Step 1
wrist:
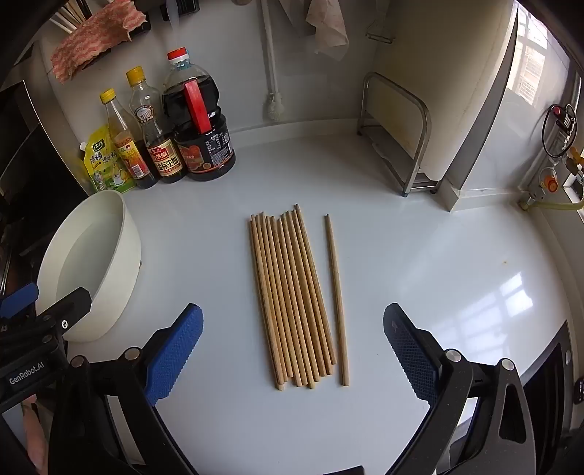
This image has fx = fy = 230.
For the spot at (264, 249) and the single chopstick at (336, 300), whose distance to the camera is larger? spot at (264, 249)
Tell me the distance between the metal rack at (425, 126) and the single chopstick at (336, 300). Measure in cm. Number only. 26.7
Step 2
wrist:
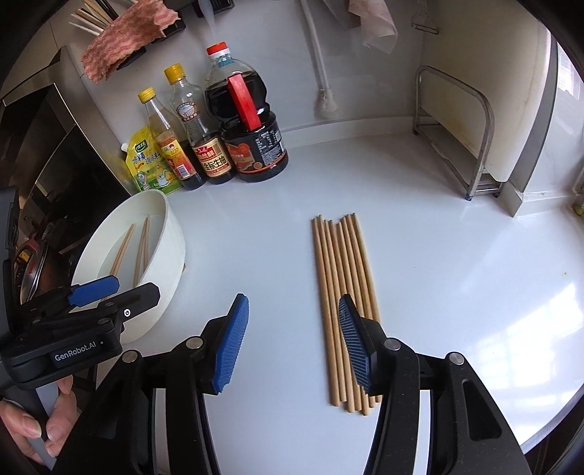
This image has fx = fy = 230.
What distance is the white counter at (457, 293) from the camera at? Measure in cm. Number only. 20.8
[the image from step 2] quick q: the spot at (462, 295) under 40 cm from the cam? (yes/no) yes
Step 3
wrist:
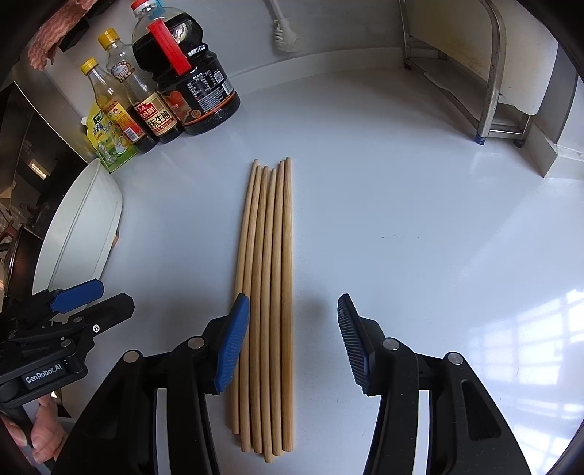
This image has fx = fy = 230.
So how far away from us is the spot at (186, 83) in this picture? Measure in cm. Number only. 21.0
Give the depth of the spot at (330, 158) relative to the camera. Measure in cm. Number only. 19.1
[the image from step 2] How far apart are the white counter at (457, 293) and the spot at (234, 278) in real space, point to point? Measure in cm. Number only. 28.3
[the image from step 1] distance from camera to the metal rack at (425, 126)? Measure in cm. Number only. 23.7
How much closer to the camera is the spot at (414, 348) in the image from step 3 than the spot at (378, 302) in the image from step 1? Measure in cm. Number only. 15.2
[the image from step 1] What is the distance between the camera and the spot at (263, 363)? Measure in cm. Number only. 23.2
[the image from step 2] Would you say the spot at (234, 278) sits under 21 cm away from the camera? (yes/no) no
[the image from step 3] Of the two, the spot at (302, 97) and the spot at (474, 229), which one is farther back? spot at (302, 97)
